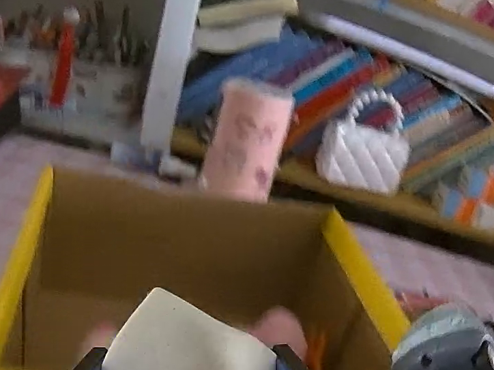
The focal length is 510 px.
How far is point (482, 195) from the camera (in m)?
0.682
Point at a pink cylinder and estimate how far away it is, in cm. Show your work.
Position in the image: (254, 116)
Edge pixels: (215, 132), (281, 149)
Span in the image = sqrt((281 - 215)**2 + (149 - 132)**2) = 68 px
Real span ~ 7.7 cm
Depth = focal length * real span / span in the image = 510 * 7.7 / 68 = 57.8 cm
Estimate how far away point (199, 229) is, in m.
0.406
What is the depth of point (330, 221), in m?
0.411
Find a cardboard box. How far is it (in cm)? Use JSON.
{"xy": [99, 242], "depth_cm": 40.4}
